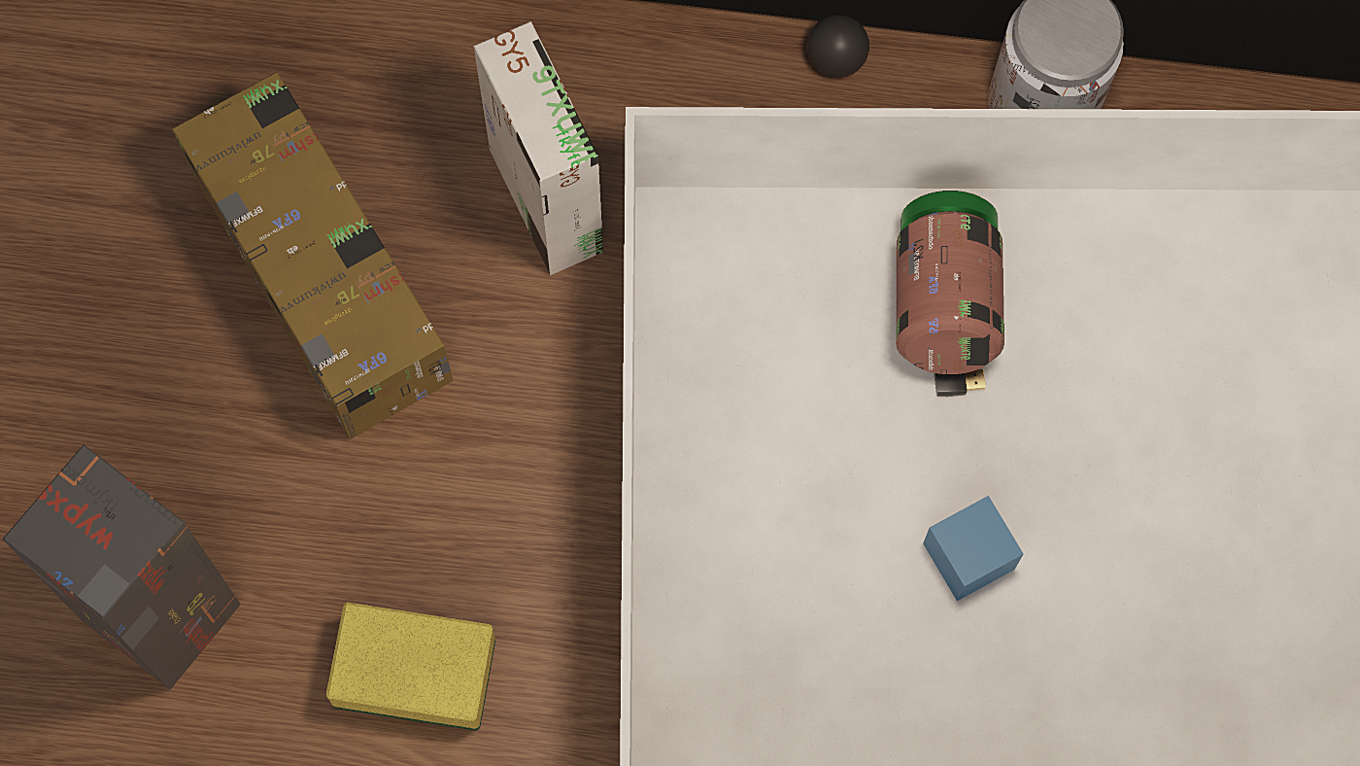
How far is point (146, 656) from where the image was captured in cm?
152.6

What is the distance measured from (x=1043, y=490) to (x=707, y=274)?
9.73 inches

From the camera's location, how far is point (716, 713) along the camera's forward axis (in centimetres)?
160.8

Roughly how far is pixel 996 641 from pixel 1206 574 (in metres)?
0.135

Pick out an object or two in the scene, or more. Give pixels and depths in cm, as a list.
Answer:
- ball [837, 46]: 169.6 cm
- box [124, 566]: 142.3 cm

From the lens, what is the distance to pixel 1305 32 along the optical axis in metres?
1.858

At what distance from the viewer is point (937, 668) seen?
161.7cm

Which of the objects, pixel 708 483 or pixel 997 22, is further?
pixel 997 22

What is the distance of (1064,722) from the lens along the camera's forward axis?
5.277 feet

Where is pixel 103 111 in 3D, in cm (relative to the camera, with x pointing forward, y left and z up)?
(172.0, 36.7, 17.3)

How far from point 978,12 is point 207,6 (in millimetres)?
534

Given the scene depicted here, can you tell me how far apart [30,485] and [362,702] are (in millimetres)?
255

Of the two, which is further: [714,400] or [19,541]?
[714,400]

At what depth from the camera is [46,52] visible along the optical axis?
5.680 ft

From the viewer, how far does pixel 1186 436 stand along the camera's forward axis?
1.661 m

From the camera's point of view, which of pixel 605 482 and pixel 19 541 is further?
pixel 605 482

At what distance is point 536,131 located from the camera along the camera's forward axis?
1543mm

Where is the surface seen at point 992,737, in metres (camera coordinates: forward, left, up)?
(1.605, -0.185, -0.210)
